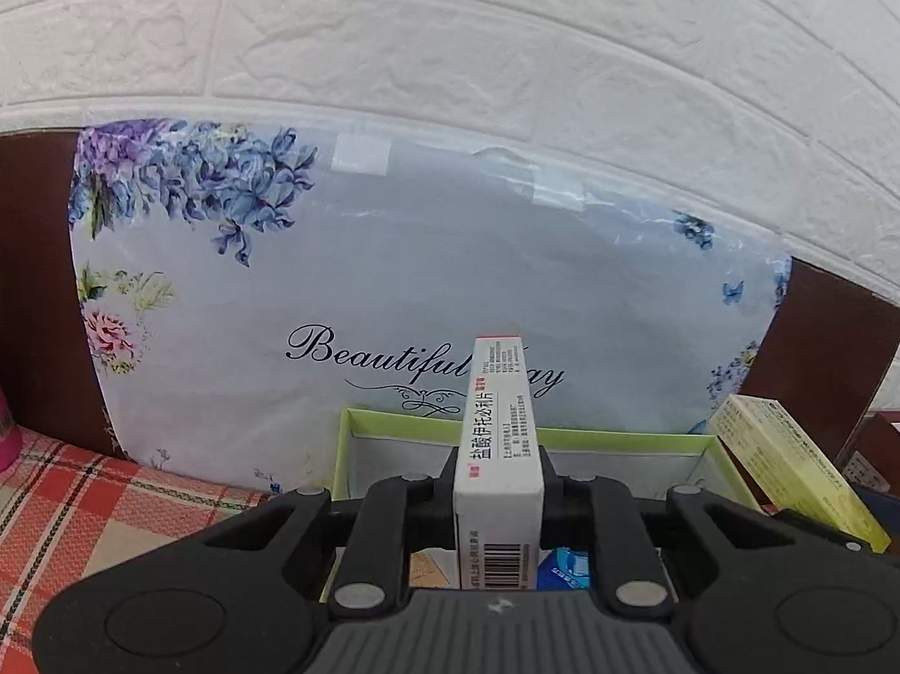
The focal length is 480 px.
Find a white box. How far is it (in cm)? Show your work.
Location: (498, 452)
Opposite edges: (457, 460), (541, 465)
Size in pixels = sqrt((541 - 457)**2 + (465 - 460)**2) = 84 px
Real size ~ 1.8 cm
Distance = focal length * real size / size in pixels = 480 * 1.8 / 84 = 10.3 cm
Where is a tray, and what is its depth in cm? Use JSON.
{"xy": [441, 423], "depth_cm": 30.1}
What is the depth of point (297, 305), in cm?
25.8
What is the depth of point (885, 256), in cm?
33.5
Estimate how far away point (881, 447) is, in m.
0.406
